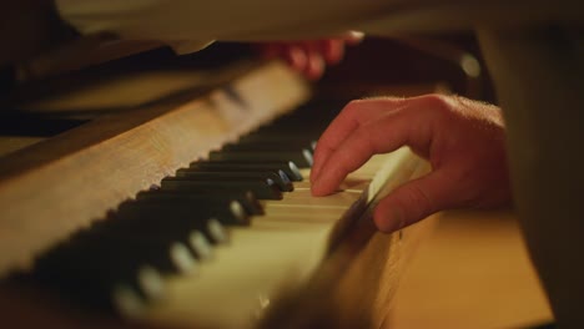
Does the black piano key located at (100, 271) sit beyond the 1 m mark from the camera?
no

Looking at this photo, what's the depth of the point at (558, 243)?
0.763 m

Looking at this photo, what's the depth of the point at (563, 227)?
0.757 m

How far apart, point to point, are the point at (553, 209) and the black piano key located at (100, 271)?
0.321 m

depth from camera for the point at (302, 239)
0.799 m

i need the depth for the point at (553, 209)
0.756 m

